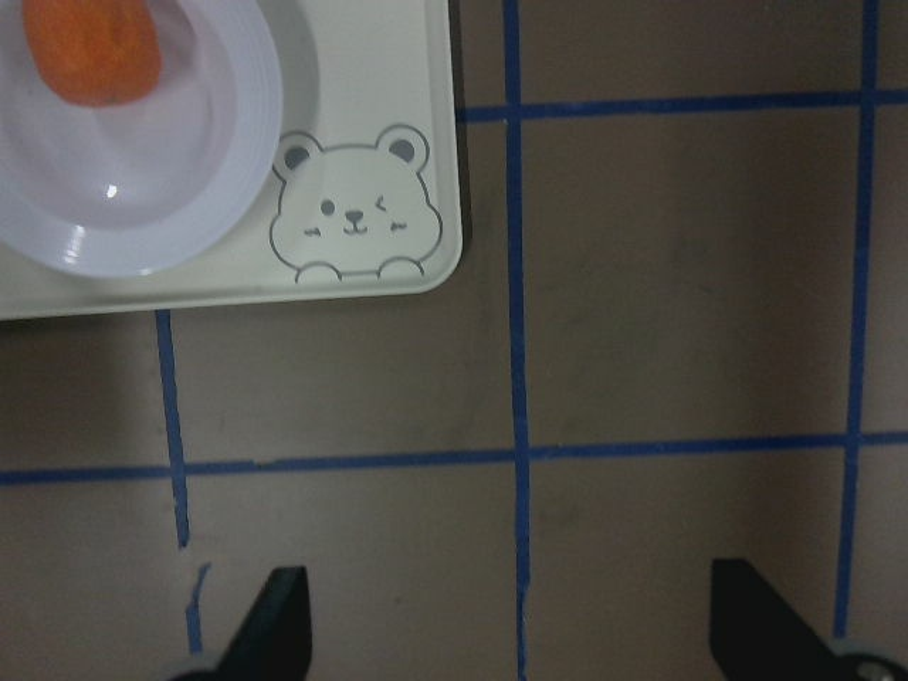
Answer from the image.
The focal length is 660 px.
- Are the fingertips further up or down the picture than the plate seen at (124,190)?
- Down.
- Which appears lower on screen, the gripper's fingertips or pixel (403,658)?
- Pixel (403,658).
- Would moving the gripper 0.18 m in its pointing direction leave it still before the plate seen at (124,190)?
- Yes.
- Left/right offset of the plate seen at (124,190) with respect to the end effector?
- 0.235 m left.
